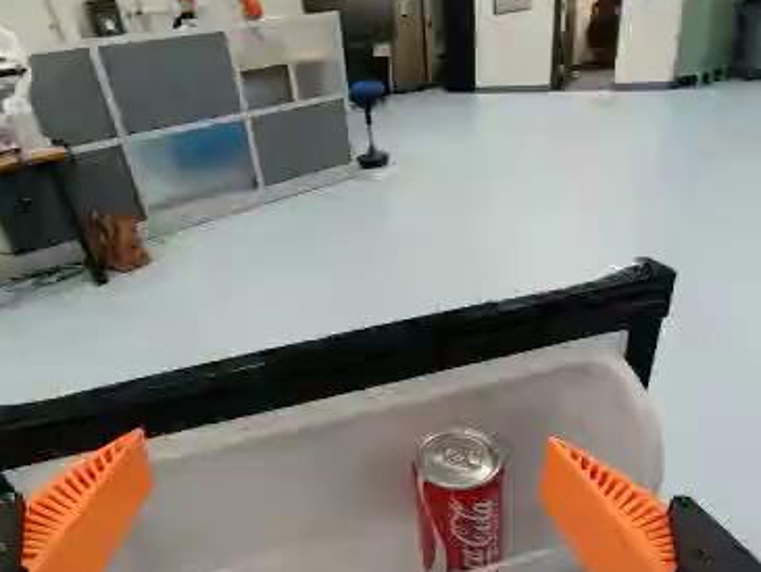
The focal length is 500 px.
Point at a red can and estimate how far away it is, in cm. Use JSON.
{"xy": [459, 462], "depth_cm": 31.7}
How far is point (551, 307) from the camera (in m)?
0.309
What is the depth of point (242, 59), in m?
3.437
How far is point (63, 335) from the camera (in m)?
2.338
